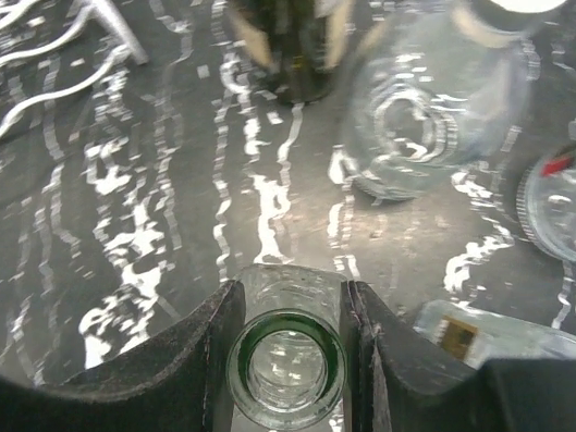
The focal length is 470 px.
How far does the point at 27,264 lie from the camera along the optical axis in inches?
15.11

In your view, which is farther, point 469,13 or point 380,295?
point 380,295

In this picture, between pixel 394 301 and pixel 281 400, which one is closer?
pixel 281 400

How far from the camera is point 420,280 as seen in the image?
0.365m

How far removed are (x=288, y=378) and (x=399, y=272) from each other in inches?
10.03

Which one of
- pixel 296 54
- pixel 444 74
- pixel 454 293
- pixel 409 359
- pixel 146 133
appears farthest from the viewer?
pixel 146 133

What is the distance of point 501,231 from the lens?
1.196 ft

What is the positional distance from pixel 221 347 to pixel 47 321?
324 mm

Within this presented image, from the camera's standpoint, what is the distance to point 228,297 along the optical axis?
124 mm

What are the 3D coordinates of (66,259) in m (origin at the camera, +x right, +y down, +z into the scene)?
(-0.174, 0.035, 0.382)

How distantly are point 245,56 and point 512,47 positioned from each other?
25.5 cm

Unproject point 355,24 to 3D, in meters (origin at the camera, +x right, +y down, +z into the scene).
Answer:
(0.056, -0.156, 0.387)

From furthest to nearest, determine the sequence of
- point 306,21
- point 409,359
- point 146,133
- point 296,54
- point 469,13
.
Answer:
point 146,133 > point 296,54 > point 306,21 > point 469,13 > point 409,359

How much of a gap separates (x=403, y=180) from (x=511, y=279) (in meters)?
0.145

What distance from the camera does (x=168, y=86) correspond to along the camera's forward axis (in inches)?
15.39

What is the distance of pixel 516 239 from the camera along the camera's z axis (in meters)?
0.363

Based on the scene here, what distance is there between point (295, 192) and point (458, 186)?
0.428 feet

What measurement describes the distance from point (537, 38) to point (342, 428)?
0.351 m

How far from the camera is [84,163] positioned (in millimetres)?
389

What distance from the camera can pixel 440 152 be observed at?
238 mm

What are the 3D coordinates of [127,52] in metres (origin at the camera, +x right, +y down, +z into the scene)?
(-0.128, -0.132, 0.395)

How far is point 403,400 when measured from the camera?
53 mm

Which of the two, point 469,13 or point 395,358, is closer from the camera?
point 395,358
